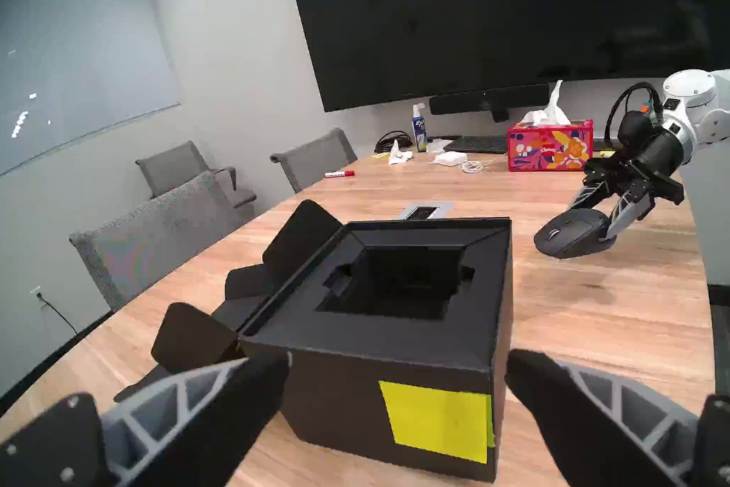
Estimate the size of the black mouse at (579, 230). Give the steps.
Actual span ≈ 9.2 cm
Endpoints: (534, 240), (609, 225)
Span in pixels = √((609 − 534)² + (240 − 225)²) = 76 px
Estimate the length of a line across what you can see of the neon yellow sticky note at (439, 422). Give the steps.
Actual span ≈ 7.9 cm
Endpoints: (388, 416), (492, 429)
Span in pixels = √((492 − 388)² + (429 − 416)²) = 105 px
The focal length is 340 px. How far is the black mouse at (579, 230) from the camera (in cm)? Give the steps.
Distance from the camera = focal length × actual span / span in pixels = 340 × 9.2 / 76 = 41.2 cm
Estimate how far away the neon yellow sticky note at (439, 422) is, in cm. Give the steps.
Distance from the camera = focal length × actual span / span in pixels = 340 × 7.9 / 105 = 25.6 cm
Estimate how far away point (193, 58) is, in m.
2.012
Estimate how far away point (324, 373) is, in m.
0.266
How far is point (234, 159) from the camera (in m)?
2.335
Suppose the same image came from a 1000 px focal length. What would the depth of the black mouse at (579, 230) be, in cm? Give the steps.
Distance from the camera = focal length × actual span / span in pixels = 1000 × 9.2 / 76 = 121.1 cm
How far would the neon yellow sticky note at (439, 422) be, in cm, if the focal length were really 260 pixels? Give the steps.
Distance from the camera = focal length × actual span / span in pixels = 260 × 7.9 / 105 = 19.6 cm
